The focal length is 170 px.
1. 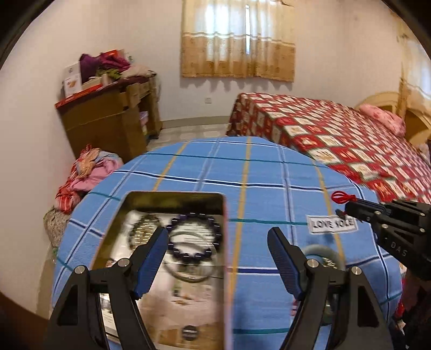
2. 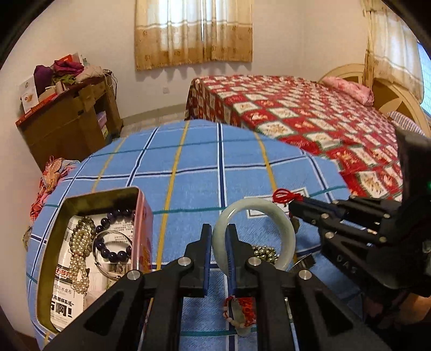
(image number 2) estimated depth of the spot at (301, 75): 2.047m.
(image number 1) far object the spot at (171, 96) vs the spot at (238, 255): The spot at (171, 96).
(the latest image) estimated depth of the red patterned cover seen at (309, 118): 0.465m.
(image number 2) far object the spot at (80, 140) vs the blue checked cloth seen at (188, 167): The spot at (80, 140).
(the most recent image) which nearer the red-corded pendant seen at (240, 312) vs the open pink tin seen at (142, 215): The red-corded pendant.
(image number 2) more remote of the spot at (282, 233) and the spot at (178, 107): The spot at (178, 107).
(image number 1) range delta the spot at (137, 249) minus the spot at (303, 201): -0.175m.
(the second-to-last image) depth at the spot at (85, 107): 0.774m.
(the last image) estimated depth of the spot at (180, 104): 2.022m.
